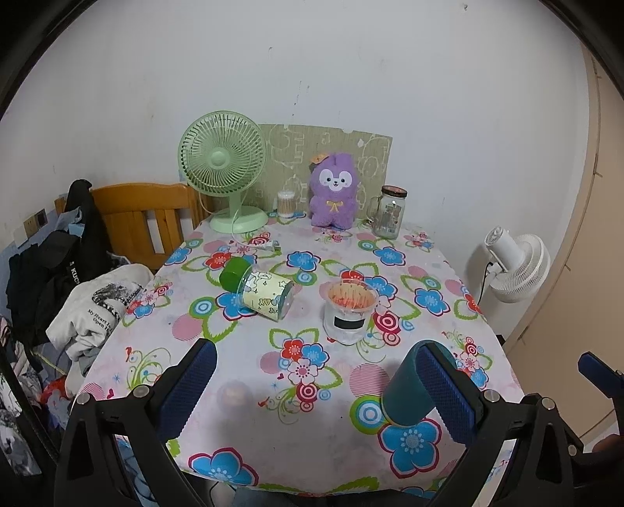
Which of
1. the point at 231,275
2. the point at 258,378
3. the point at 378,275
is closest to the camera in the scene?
the point at 258,378

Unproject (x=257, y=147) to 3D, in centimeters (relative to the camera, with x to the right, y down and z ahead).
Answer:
(-12.9, -28.6, 48.3)

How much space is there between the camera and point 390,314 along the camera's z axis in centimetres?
40.2

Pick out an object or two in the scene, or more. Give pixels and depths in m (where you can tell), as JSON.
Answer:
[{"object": "tablecloth", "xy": [273, 429], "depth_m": 0.230}, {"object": "upright clear plastic tub", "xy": [349, 312]}, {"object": "matte teal cup", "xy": [410, 384], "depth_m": 0.203}, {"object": "tipped transparent bottle", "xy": [261, 293]}, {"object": "fuzzy purple plush toy", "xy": [334, 191], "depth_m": 0.628}, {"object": "glass jar", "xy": [390, 213]}]

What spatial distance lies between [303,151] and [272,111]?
6.32 inches

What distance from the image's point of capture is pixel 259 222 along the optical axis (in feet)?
2.167

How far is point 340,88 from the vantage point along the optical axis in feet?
1.772

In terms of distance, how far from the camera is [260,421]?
0.237 meters

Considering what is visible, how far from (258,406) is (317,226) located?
1.733 feet

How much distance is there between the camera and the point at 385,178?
696mm

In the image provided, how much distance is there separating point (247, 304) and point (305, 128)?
1.783ft

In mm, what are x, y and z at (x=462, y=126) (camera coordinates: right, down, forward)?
(489, -480, 570)

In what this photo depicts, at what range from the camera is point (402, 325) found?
0.382 m

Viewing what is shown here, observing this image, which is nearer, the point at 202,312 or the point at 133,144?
the point at 202,312

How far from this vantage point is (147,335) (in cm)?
31.2

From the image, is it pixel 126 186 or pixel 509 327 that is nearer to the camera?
pixel 126 186

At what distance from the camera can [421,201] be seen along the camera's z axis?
2.400 ft

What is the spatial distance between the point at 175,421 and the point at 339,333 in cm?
28.8
